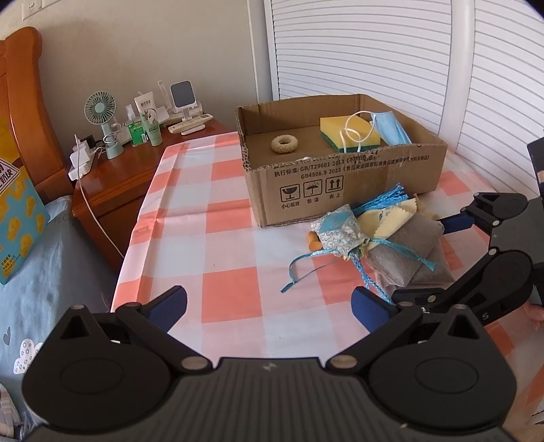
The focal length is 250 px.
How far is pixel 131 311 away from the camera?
8.4 cm

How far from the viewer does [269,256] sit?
257 millimetres

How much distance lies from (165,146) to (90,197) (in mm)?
247

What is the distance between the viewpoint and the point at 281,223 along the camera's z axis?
0.924 feet

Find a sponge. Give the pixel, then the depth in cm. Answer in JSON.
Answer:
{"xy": [350, 133], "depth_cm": 33.0}

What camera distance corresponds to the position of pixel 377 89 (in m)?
0.553

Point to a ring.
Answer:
(285,143)

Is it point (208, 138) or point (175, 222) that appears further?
point (208, 138)

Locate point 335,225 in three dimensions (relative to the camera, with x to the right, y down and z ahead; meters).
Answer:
(0.063, -0.003, 0.236)

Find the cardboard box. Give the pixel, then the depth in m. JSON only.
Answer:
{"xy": [343, 177], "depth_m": 0.252}

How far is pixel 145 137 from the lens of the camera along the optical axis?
0.660m

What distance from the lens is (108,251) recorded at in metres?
0.580

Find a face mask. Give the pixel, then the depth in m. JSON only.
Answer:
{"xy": [391, 128], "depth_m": 0.258}

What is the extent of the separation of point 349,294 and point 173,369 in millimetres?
186

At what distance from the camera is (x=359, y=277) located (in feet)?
0.738

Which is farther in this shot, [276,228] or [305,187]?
[276,228]

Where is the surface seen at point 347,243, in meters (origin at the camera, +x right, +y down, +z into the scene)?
(0.069, 0.013, 0.213)

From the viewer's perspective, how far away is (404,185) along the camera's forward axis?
27.4 cm

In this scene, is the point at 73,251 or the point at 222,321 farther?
the point at 73,251

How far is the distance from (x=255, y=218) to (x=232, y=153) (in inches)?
7.73

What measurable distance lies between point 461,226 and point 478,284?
10.2 centimetres
